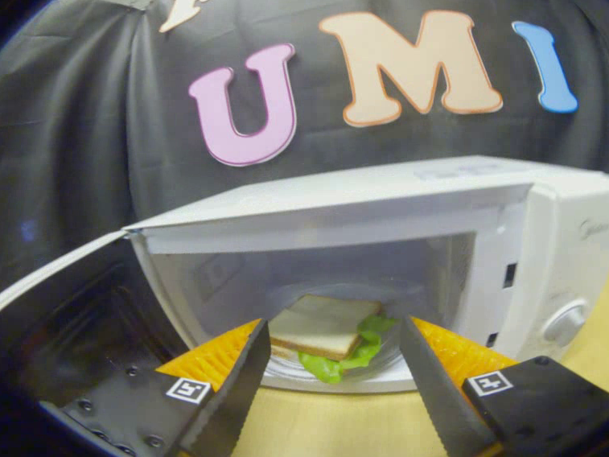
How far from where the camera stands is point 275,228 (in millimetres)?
166

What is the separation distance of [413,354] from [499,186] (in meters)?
0.122

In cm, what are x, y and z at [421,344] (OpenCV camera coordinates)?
(5.3, 6.3, 10.1)

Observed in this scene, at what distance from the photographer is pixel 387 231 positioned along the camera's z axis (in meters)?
0.155

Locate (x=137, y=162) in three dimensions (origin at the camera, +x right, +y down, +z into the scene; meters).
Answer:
(-0.493, -0.204, 0.614)

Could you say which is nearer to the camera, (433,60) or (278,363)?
(278,363)

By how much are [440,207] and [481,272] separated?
0.068 meters

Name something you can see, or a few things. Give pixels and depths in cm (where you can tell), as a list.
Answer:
- sandwich (326,334): 25.2 cm
- microwave oven (564,241)

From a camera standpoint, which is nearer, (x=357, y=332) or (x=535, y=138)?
(x=357, y=332)

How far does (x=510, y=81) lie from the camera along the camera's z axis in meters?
0.344

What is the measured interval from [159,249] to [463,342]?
0.237m

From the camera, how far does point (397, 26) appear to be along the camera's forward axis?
36.5 centimetres

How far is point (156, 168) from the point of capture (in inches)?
23.84

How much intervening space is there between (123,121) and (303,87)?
1.902 ft

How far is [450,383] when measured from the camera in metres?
0.066

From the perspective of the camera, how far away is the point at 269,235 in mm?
169

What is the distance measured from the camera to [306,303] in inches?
12.77

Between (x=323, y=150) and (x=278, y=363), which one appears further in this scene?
(x=323, y=150)
